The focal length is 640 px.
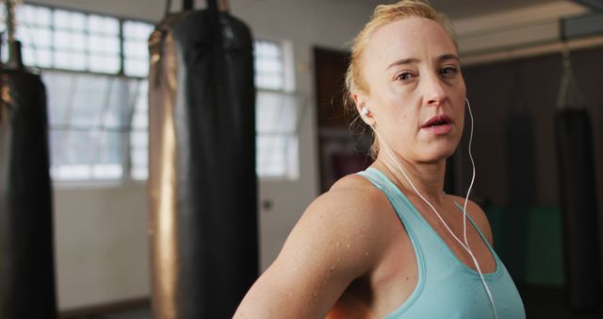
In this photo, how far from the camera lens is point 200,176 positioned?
2.16 meters

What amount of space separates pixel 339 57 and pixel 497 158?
2191mm

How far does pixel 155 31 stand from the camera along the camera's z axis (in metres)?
2.35

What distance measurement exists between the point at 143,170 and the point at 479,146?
405 centimetres

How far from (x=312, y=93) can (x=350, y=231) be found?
628 centimetres

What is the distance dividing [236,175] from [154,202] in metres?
0.30

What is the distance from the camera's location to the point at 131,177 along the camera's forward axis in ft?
18.5

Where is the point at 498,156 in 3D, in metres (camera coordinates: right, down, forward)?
(2.30, -0.04, 7.42)

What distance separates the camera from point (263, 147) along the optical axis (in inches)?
265

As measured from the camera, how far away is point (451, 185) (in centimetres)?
619

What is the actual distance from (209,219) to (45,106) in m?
1.48

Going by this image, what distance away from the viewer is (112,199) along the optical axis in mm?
5391

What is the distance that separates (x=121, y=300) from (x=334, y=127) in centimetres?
313

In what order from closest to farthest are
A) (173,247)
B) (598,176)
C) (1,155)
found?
1. (173,247)
2. (1,155)
3. (598,176)

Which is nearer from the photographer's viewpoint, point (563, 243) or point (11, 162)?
point (11, 162)

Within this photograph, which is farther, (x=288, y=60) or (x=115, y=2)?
(x=288, y=60)

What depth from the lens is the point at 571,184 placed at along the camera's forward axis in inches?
199

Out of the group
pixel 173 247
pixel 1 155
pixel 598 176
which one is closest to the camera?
pixel 173 247

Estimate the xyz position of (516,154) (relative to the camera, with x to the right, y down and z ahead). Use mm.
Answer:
(2441, -59, 7207)

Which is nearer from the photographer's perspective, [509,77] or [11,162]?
[11,162]

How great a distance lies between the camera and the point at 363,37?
1019 millimetres

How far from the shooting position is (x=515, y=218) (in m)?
6.86

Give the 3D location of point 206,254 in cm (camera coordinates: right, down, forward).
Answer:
(-32, 32, 212)
